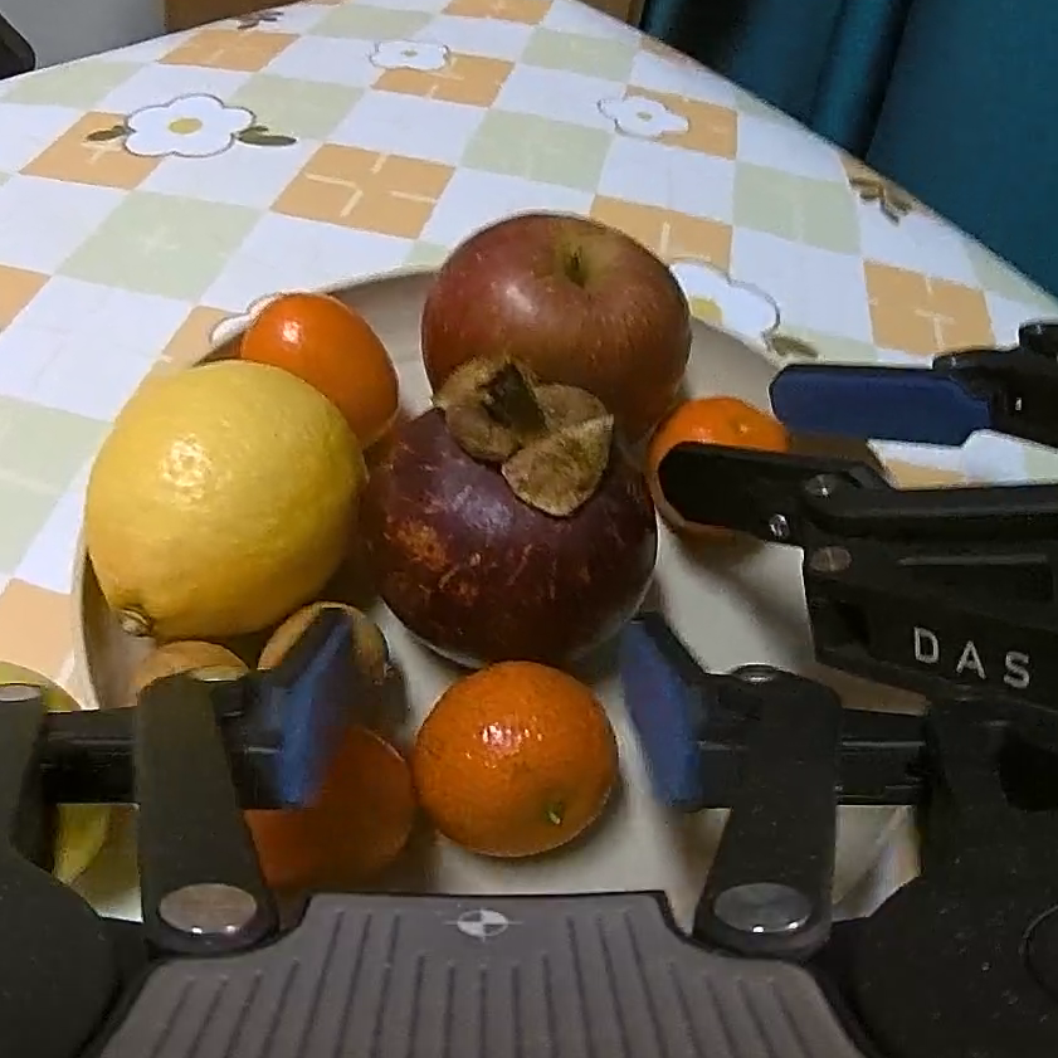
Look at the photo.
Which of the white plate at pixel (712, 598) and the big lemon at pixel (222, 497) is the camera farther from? The white plate lies farther out.
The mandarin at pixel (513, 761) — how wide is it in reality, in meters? About 0.037 m across.
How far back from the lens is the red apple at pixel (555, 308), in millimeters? It's 213 mm away.
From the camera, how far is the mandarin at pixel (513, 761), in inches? Roughly 6.0 in from the viewpoint.
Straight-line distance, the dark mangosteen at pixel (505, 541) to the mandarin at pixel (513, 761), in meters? About 0.040 m.
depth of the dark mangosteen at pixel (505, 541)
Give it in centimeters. Maybe 16.9 cm.
